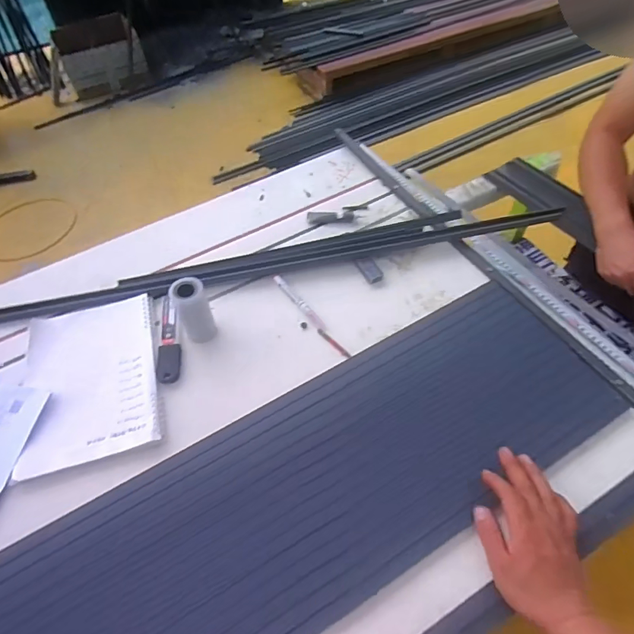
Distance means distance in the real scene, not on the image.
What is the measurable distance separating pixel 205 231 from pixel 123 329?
253 mm

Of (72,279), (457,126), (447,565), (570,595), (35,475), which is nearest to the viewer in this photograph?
(570,595)

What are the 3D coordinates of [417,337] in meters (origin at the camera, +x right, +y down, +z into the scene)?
(0.153, 0.030, 0.697)

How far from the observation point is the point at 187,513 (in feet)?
1.823

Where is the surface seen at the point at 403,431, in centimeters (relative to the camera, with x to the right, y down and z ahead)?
(11.6, 15.2, 61.5)

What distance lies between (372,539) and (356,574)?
4.2cm

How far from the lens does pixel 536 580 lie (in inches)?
18.13

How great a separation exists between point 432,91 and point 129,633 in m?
2.697

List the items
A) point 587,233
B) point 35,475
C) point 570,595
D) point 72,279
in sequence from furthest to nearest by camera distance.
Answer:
point 587,233, point 72,279, point 35,475, point 570,595

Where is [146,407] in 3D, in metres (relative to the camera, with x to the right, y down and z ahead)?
(-0.239, 0.127, 0.628)

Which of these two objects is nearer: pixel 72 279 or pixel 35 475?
pixel 35 475

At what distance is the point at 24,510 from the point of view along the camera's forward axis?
1.844 feet

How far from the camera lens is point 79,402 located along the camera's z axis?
64.2cm

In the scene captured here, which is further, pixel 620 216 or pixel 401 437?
pixel 620 216

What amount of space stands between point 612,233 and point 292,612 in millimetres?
773

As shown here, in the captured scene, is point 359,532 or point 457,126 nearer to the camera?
point 359,532

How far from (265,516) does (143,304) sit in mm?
391

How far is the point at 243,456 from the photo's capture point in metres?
0.598

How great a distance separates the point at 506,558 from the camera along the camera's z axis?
1.569 feet

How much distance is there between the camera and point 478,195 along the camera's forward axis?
94.1 centimetres

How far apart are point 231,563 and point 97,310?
1.455 ft

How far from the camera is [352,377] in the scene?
0.662 metres

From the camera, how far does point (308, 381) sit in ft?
2.177
